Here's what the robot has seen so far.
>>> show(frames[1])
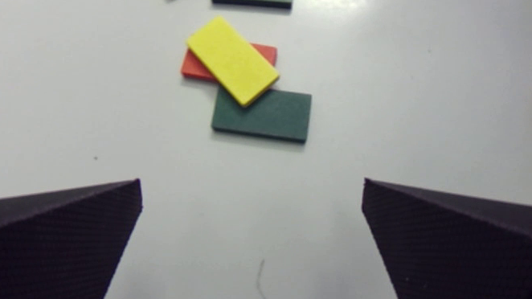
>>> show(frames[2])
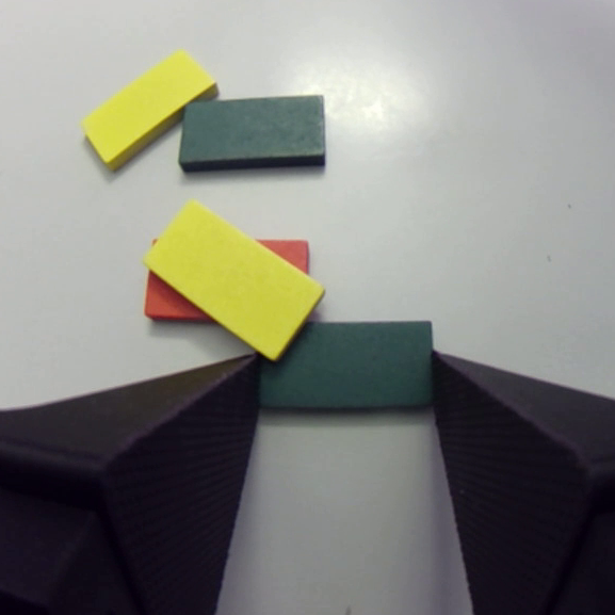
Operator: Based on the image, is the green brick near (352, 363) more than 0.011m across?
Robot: Yes.
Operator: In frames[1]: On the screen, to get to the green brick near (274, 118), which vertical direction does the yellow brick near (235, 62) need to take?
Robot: Down.
